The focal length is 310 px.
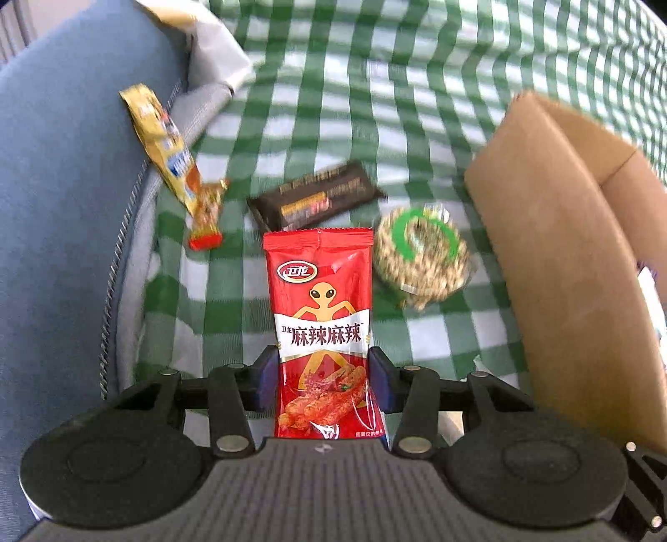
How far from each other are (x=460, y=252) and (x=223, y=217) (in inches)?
7.79

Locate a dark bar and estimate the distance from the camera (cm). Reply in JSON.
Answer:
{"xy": [317, 196], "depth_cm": 25.0}

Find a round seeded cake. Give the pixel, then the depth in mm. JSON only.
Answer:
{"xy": [421, 259], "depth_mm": 229}

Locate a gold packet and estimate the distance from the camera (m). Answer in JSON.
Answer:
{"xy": [167, 154], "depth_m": 0.206}

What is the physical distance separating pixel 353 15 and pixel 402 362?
434mm

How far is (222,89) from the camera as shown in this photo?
0.827ft

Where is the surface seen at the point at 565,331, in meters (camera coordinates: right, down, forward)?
(0.185, 0.041, 0.183)

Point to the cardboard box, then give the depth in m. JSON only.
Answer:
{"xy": [563, 271], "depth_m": 0.184}

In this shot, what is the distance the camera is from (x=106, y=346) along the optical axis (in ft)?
0.526

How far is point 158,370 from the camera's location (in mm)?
158

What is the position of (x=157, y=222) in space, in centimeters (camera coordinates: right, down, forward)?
(-13.1, -4.4, 21.4)

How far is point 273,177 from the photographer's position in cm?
26.9

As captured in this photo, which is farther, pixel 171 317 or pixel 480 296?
pixel 480 296

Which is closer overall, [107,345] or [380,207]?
[107,345]

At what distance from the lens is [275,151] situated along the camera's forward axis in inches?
11.15

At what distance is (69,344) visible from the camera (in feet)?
0.394

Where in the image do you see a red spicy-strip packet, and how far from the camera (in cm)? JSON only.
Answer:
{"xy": [323, 317], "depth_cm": 15.5}

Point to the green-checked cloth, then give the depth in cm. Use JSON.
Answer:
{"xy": [334, 104], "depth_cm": 32.4}

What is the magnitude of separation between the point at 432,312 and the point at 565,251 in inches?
4.74

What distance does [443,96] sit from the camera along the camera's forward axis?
0.374 metres

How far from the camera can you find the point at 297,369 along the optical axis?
148 millimetres

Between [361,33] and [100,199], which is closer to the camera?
[100,199]

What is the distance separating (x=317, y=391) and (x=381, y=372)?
0.045 metres
